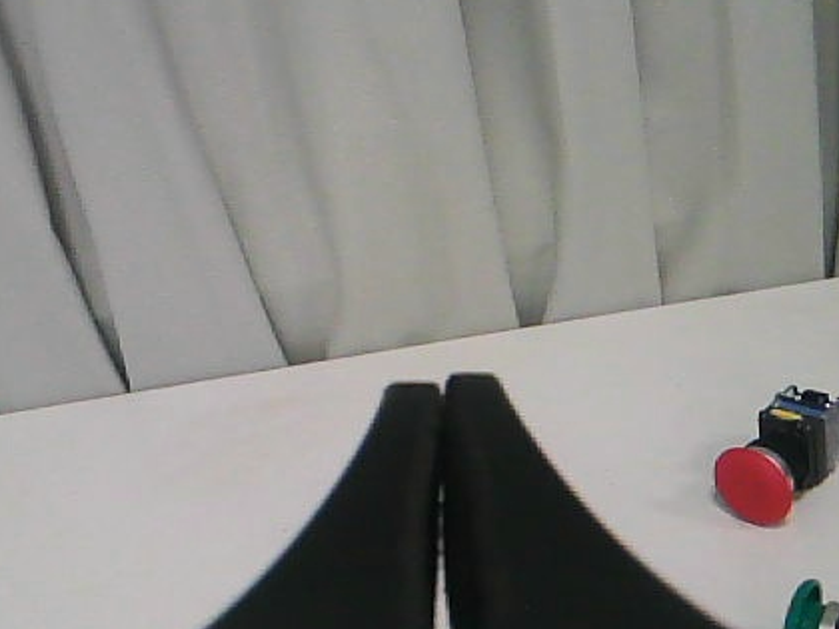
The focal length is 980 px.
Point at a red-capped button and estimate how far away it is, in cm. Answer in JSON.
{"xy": [752, 480], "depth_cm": 46.1}
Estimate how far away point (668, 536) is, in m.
0.48
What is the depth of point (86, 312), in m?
0.68
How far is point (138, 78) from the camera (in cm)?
60.7
